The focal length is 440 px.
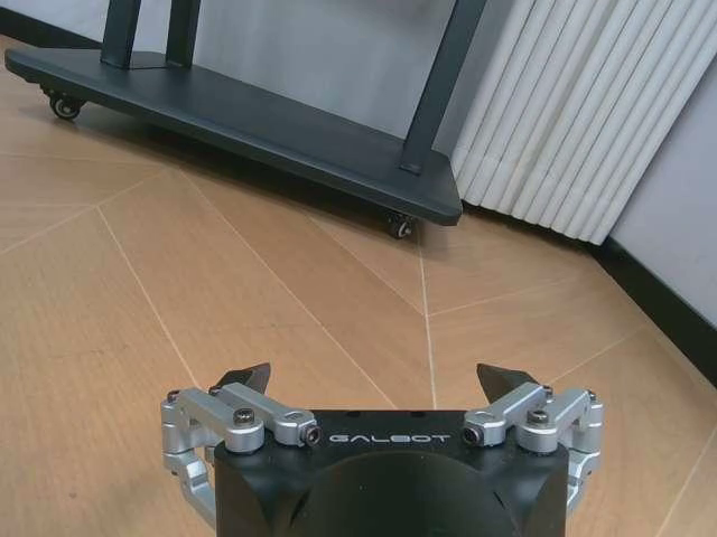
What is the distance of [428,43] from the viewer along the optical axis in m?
0.930

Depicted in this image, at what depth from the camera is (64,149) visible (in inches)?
23.21

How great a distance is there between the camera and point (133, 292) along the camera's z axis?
1.267 feet

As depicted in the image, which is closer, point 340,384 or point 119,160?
point 340,384

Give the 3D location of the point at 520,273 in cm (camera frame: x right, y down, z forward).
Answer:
(28.1, 0.0, 73.3)

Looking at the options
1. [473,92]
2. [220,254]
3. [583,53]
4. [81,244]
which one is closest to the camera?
[81,244]

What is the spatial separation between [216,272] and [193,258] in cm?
3.1

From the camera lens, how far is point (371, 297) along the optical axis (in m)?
0.511

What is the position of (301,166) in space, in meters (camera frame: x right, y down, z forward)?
(-0.071, -0.151, 0.614)

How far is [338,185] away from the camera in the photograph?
24.37 inches

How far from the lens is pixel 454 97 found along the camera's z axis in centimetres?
95.2

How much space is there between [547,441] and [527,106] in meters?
0.837

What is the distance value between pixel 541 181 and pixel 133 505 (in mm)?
872

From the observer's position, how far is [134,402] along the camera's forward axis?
29.2 cm

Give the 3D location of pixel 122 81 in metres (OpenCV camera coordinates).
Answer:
(-0.348, -0.293, 0.659)

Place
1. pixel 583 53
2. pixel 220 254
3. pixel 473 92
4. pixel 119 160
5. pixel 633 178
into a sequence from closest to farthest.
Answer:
pixel 220 254
pixel 119 160
pixel 583 53
pixel 633 178
pixel 473 92

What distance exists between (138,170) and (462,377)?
50.7cm

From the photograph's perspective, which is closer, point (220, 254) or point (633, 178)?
point (220, 254)

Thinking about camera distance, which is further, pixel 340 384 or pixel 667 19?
pixel 667 19

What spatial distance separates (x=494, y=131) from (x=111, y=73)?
2.212 ft

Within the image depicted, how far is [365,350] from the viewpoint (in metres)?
0.420

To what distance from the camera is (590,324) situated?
63.8 cm

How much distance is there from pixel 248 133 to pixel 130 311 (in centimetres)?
35.2
